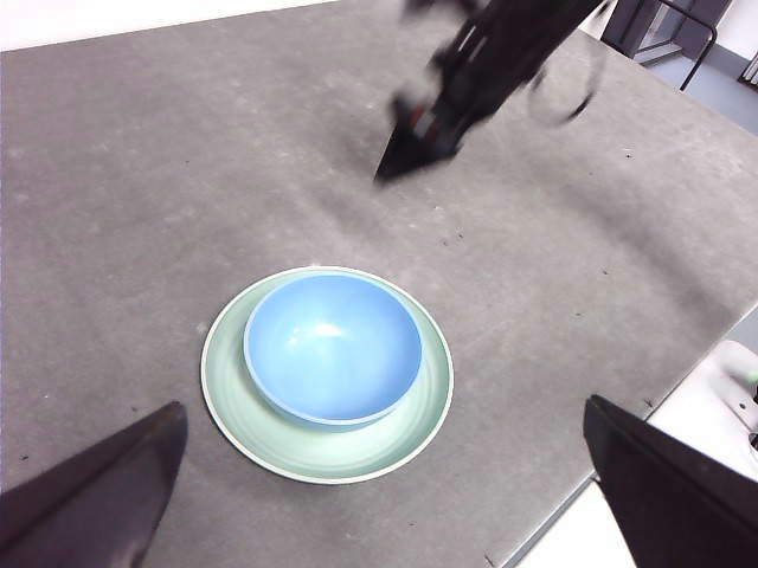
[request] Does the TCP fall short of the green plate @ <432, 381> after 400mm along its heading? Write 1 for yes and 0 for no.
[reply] 0
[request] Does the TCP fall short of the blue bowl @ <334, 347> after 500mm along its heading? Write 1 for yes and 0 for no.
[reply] 0
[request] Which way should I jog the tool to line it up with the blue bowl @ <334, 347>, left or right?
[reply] left
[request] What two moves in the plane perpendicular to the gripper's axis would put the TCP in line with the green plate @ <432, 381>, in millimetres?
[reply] right 37, then down 166
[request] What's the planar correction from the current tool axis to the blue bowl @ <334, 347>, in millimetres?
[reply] left 47, then down 142
